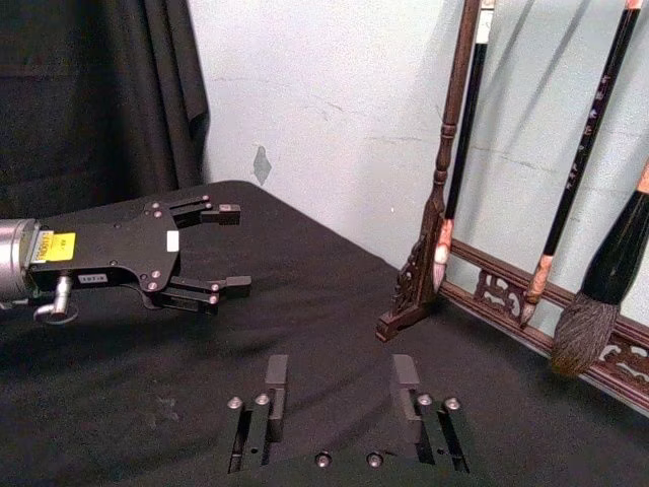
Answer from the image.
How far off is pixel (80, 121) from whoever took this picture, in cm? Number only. 78.3
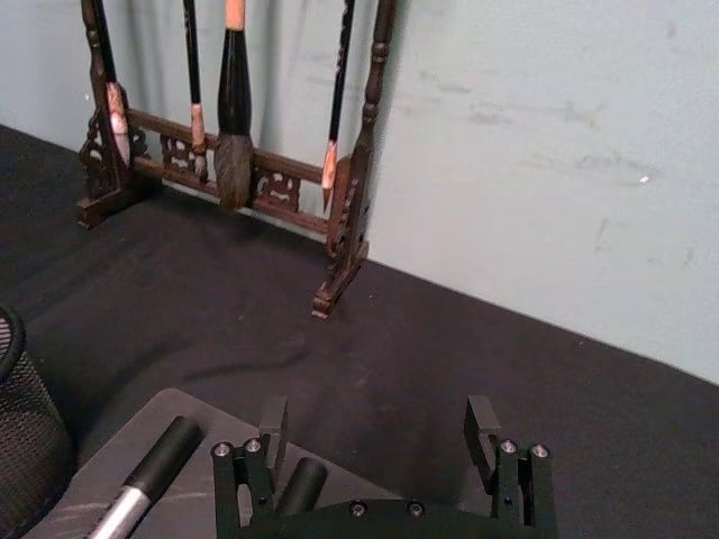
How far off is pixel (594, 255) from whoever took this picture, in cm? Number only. 35.2
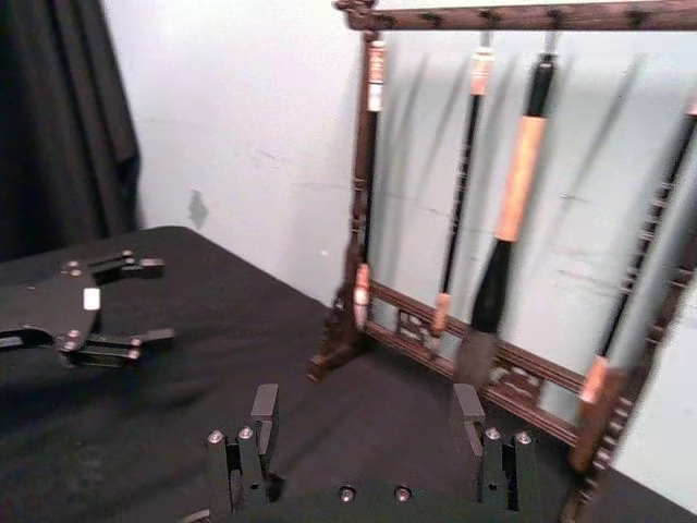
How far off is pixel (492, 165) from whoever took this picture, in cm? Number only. 36.2
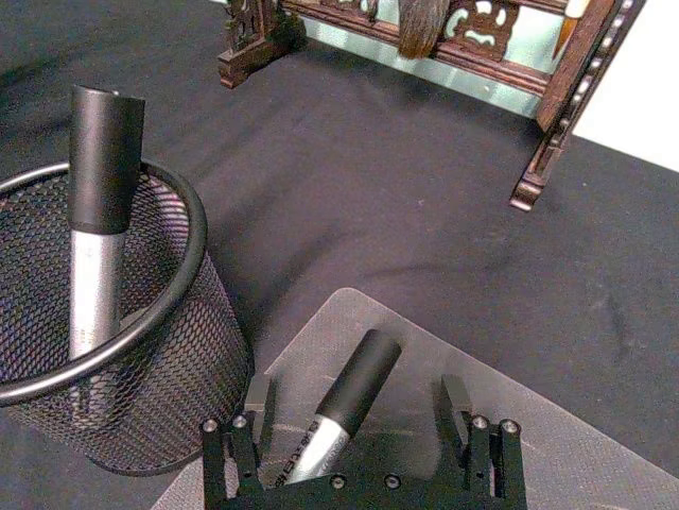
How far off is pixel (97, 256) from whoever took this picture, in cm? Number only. 13.8
